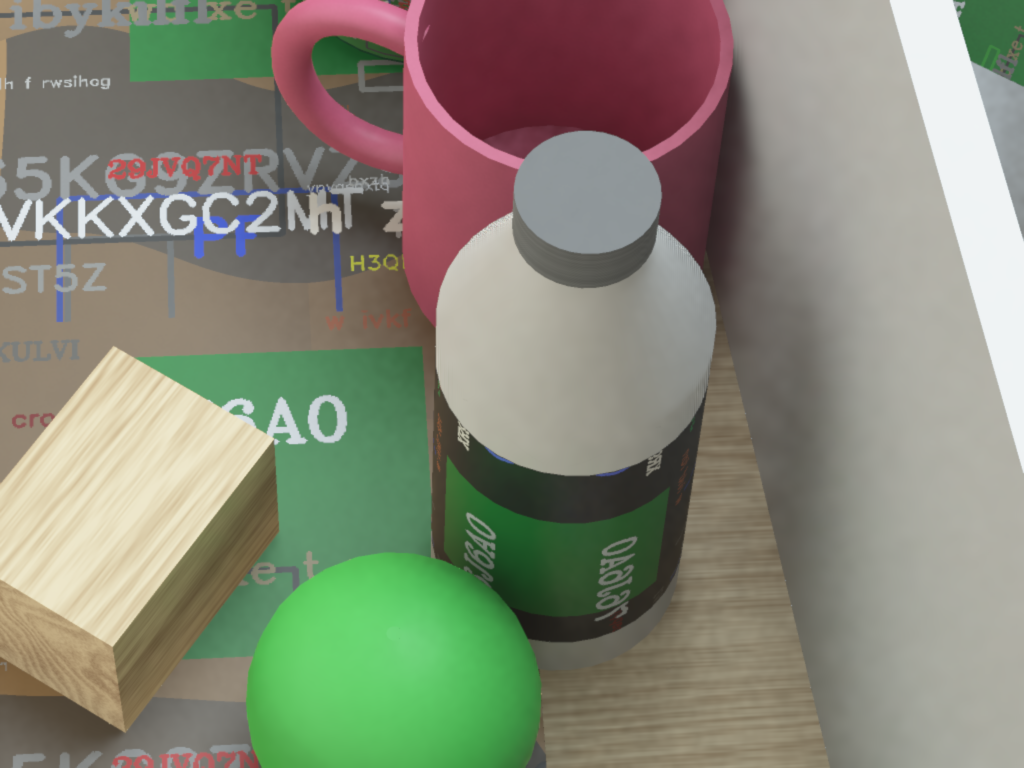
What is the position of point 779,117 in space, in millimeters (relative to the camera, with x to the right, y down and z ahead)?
(60, -59, 777)

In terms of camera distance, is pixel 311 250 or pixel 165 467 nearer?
pixel 165 467

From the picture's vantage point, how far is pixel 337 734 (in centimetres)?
75.7

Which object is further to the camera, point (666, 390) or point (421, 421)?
point (421, 421)

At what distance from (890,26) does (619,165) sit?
0.074 meters

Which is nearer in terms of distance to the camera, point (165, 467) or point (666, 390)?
point (666, 390)

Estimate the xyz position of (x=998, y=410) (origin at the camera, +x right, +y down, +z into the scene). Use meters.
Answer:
(0.086, 0.005, 0.620)

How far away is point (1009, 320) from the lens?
2.048 feet

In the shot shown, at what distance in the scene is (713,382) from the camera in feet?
2.862

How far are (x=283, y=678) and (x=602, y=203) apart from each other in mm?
136

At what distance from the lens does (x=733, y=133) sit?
32.84 inches

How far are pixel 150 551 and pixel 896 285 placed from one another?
0.199 m

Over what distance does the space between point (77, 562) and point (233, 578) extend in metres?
0.054

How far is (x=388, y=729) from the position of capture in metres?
0.755

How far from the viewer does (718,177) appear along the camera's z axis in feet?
2.826

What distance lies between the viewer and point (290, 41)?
84.5 centimetres

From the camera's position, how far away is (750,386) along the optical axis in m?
0.856

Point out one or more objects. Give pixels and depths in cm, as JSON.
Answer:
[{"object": "bottle", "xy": [572, 401], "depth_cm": 73.0}]
